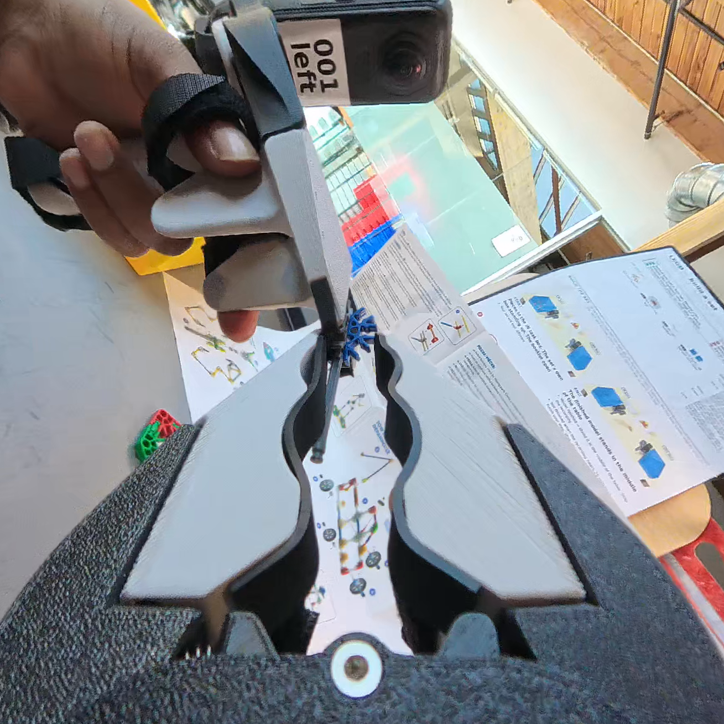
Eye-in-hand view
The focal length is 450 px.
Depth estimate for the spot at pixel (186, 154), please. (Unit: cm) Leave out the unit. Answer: 15.8
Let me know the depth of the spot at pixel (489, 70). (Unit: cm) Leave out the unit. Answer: 495.5
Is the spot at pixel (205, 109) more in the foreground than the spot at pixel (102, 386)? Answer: yes
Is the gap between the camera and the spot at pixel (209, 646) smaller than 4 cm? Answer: no
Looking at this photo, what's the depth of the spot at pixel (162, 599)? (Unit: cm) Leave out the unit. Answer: 6.1
